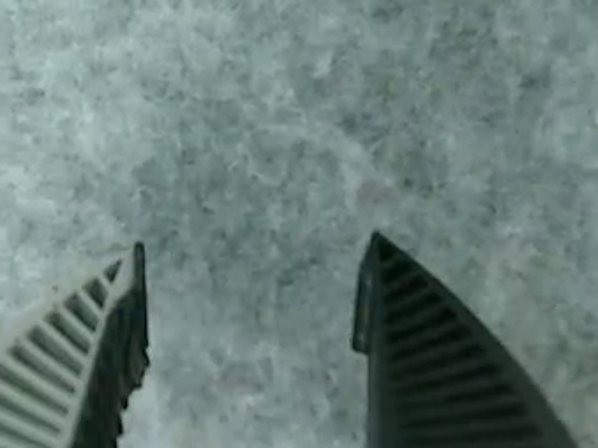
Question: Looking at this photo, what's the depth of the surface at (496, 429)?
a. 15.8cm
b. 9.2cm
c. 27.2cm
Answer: b

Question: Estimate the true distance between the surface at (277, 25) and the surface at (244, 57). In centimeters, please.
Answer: 0.7cm.

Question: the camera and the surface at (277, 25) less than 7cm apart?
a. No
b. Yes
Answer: a

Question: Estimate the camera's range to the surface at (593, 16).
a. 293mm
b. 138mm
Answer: b

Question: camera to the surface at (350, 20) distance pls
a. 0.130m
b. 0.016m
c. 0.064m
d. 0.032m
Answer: a

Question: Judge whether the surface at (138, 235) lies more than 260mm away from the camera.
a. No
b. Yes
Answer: a

